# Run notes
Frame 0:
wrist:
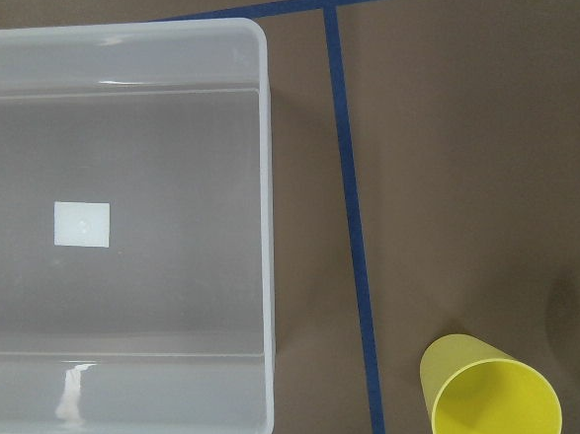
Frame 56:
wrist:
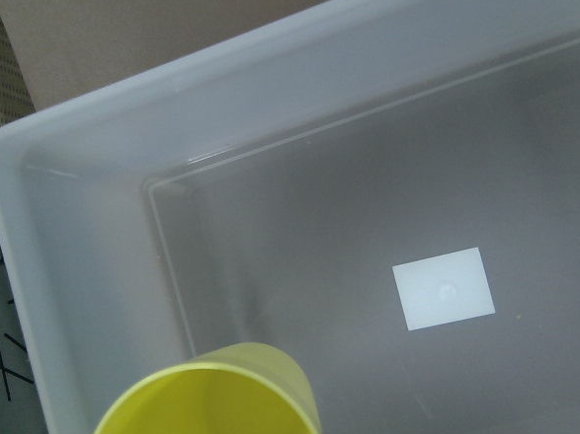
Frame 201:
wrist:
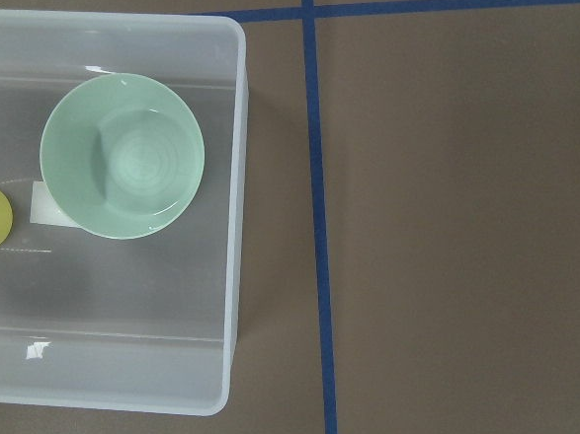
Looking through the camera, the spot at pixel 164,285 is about 0.374 m away.
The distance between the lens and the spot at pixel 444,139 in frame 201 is 0.369 m.
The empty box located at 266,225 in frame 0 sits 0.263 m from the camera.
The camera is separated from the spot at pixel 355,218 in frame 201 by 0.371 m.
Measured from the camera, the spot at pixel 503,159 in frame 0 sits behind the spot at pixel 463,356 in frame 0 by 0.045 m.
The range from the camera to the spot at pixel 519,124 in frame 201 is 0.368 m.
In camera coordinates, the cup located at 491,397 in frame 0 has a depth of 0.327 m.
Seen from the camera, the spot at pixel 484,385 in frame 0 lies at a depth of 0.336 m.
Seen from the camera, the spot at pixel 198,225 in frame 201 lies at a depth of 0.373 m.
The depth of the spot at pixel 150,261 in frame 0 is 0.359 m.
